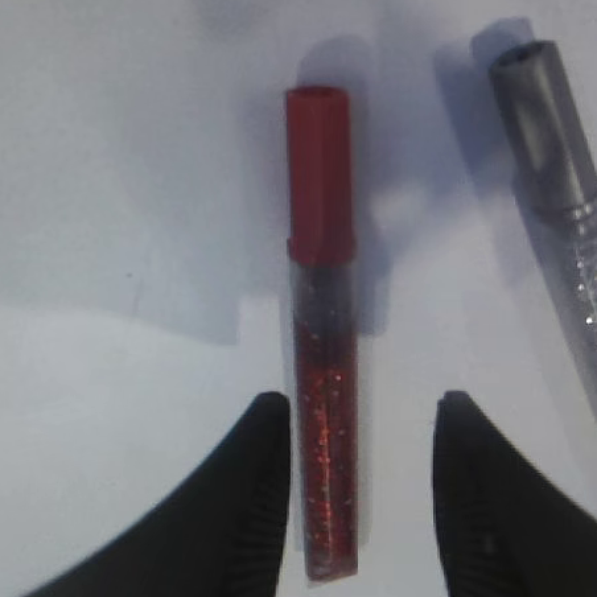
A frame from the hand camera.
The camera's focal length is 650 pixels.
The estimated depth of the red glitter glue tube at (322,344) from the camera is 0.14 meters.
